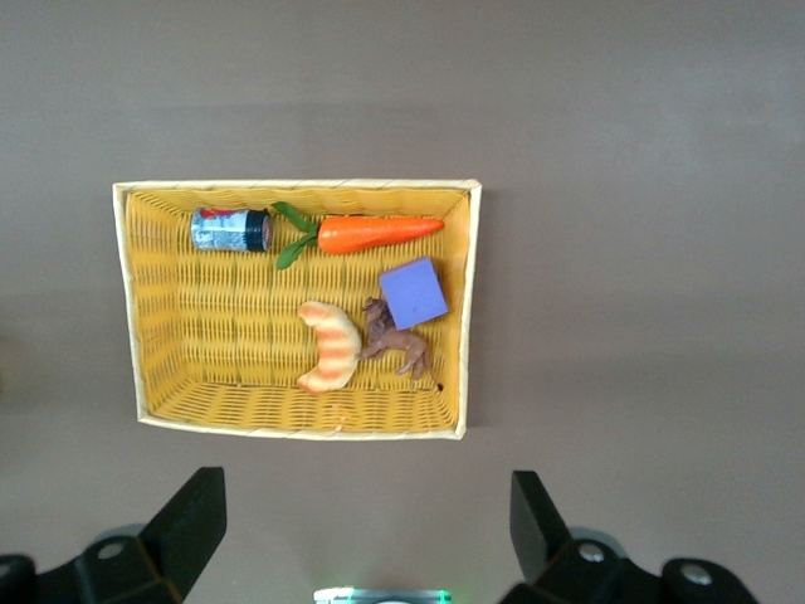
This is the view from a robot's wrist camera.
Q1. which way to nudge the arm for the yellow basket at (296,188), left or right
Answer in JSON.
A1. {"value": "left"}

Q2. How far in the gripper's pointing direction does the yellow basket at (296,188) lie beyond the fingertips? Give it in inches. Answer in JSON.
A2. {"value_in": 14.0}

